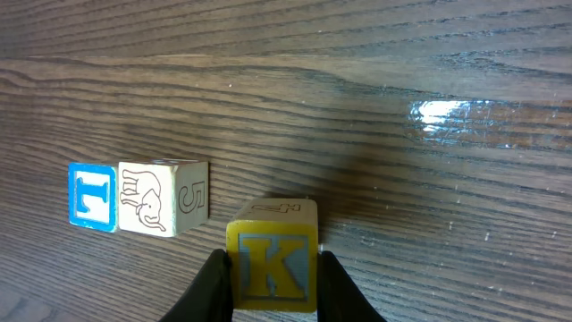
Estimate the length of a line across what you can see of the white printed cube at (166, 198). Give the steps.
True size ~ 3.8 cm
Endpoints: (119, 198), (207, 198)
Size in pixels = 207 - 119 = 88 px
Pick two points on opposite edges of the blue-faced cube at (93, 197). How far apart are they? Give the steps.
True size ~ 3.0 cm
Endpoints: (93, 165), (93, 228)
Size in pixels = 228 - 165 = 63 px
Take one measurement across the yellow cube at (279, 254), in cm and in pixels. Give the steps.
True size ~ 2.6 cm
Endpoints: (228, 253), (317, 255)
Size in pixels = sqrt((317 - 228)**2 + (255 - 253)**2) = 89 px
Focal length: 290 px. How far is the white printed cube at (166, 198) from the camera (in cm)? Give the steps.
Distance = focal length * true size / size in pixels = 290 * 3.8 / 88 = 12.5 cm
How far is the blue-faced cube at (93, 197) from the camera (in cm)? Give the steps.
Distance = focal length * true size / size in pixels = 290 * 3.0 / 63 = 13.8 cm
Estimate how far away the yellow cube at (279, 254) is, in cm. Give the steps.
Distance = focal length * true size / size in pixels = 290 * 2.6 / 89 = 8.5 cm
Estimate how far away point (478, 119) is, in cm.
10.9
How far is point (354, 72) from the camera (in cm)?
12.2
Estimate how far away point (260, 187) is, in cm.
13.8
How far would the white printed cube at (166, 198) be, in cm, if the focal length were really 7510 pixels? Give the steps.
Distance = focal length * true size / size in pixels = 7510 * 3.8 / 88 = 324.3 cm
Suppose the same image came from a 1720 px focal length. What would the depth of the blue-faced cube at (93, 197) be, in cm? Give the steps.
Distance = focal length * true size / size in pixels = 1720 * 3.0 / 63 = 81.9 cm
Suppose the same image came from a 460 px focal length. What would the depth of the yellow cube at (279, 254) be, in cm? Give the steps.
Distance = focal length * true size / size in pixels = 460 * 2.6 / 89 = 13.4 cm
